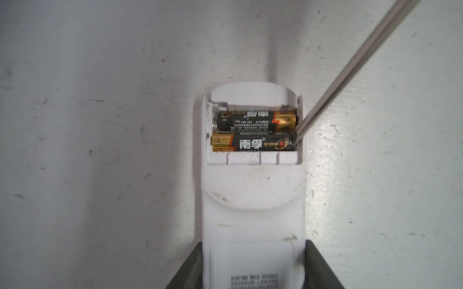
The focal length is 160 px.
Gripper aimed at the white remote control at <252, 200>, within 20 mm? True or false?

False

